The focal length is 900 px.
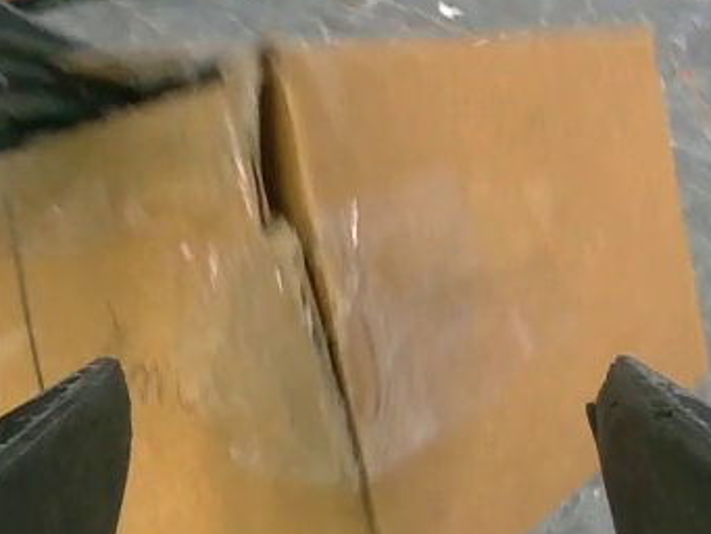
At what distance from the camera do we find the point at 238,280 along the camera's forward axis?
0.17m

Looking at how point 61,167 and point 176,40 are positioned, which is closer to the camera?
point 61,167

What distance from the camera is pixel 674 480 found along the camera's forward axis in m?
0.11

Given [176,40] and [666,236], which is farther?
[176,40]

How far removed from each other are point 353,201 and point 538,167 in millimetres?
67

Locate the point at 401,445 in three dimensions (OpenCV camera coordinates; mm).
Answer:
(9, 34, 171)

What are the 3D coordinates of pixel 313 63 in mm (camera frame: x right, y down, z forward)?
(-7, -37, 163)

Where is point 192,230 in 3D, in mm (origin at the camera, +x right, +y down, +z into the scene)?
(-32, -7, 182)

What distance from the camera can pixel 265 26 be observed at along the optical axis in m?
0.47

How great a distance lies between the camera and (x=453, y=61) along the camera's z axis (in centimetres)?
19.5

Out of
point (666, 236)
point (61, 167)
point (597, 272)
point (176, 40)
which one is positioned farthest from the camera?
point (176, 40)

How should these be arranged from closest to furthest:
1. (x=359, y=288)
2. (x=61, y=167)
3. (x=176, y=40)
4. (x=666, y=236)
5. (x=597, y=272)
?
(x=359, y=288) → (x=61, y=167) → (x=597, y=272) → (x=666, y=236) → (x=176, y=40)

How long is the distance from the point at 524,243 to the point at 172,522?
0.10 meters

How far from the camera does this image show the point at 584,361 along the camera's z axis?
0.22 metres

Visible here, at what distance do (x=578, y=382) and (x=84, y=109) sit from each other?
0.439 ft

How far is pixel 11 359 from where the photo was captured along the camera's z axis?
9.38 inches

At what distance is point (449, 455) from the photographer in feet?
0.59

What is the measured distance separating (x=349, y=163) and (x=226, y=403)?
56 millimetres

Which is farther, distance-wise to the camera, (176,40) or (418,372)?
(176,40)

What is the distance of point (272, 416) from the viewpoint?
176 mm

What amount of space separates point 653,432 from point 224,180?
0.303 ft

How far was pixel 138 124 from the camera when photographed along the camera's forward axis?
0.614 feet

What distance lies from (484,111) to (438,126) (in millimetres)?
19
